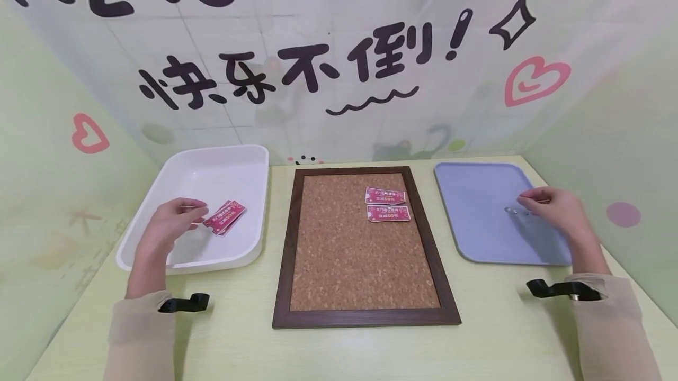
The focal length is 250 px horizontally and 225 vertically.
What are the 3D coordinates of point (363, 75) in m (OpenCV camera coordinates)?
(0.045, -0.246, 0.479)

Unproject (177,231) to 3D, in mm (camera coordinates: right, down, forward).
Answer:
(-255, 73, 387)

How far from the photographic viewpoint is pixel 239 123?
567mm

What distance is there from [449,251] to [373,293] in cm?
17.5

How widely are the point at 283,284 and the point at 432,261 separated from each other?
0.904 feet

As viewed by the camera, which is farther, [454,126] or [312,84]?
[454,126]

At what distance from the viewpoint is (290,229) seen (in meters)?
0.515

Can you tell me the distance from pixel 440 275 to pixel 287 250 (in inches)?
11.29

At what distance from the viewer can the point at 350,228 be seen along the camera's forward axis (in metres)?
0.514

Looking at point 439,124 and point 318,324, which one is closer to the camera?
point 318,324

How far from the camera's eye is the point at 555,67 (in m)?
0.480

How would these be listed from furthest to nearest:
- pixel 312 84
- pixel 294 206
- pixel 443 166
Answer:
pixel 443 166, pixel 294 206, pixel 312 84

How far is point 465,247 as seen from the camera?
0.478 metres

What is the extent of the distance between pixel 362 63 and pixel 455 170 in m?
0.362

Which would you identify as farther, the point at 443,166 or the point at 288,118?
the point at 443,166

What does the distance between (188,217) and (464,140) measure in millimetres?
630

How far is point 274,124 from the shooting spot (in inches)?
22.49

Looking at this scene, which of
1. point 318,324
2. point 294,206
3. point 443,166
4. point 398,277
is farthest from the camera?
point 443,166

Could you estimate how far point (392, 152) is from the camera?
657 millimetres

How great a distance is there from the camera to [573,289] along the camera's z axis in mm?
351

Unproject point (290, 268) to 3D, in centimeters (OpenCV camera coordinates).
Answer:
(-9.1, 16.2, 45.3)

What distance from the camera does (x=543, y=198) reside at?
18.50 inches

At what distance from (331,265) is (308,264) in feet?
0.138
